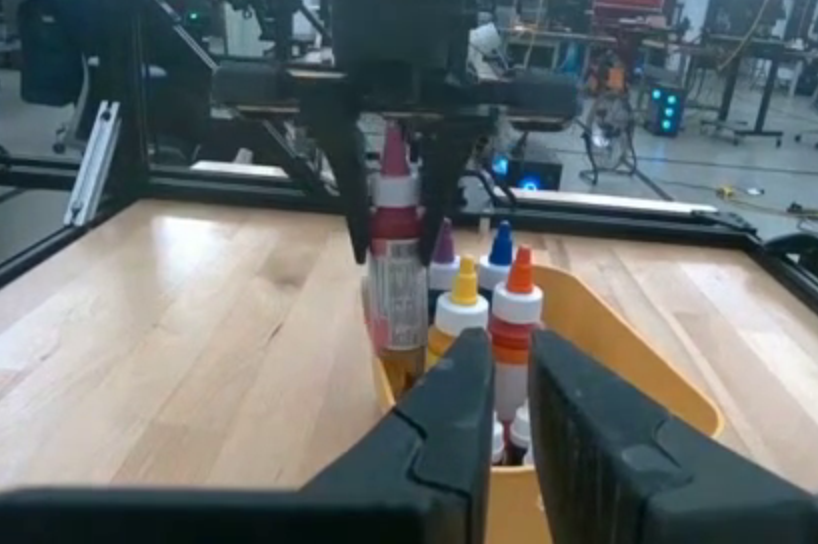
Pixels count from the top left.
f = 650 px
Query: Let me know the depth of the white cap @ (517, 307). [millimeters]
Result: Measured from the camera, the white cap @ (517, 307) is 333 mm away.
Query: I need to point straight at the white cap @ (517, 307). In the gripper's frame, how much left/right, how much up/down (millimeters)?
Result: To center the white cap @ (517, 307) on the tool axis, the gripper moves 27 mm right and 81 mm down.
